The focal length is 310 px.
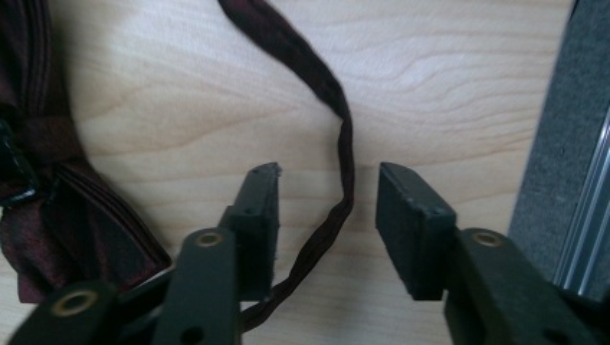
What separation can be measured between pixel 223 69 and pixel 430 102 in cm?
7.6

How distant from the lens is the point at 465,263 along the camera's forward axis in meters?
0.064

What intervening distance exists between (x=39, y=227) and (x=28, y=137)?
2.9 centimetres

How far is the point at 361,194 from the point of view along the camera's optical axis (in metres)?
0.119

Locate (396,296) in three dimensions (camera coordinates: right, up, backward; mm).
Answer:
(37, -50, -124)

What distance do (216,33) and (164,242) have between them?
8.2 centimetres

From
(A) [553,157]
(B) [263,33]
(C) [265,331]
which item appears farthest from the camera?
(A) [553,157]

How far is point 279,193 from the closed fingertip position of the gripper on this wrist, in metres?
0.019

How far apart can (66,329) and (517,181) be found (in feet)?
0.446

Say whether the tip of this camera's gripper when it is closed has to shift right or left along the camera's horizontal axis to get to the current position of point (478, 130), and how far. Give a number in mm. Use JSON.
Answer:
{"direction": "right", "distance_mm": 55}

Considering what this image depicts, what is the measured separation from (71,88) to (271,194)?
9.3 cm

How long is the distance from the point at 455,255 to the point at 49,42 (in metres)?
0.138

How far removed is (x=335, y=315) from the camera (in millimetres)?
126

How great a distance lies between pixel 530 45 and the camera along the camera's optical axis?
109mm

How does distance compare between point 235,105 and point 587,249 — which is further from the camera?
point 587,249

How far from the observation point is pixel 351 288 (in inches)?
4.90

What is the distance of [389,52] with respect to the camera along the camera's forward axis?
111 mm

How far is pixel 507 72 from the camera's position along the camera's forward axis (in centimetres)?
11.0

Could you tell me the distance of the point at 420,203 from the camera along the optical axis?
0.073 metres

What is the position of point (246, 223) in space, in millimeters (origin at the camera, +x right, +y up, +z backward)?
(-13, -12, -71)

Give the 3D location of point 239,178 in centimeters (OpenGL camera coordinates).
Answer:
(-2.5, -0.3, -11.9)

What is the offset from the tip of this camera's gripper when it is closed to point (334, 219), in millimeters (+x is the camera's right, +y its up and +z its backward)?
(3, -11, -7)

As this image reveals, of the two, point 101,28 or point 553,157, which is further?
point 553,157

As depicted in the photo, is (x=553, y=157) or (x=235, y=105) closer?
(x=235, y=105)

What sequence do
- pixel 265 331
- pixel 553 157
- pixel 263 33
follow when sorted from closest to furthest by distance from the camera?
pixel 263 33 < pixel 265 331 < pixel 553 157

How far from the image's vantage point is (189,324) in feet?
0.159

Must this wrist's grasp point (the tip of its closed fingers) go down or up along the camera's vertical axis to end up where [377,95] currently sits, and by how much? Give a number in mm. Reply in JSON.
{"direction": "up", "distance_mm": 34}
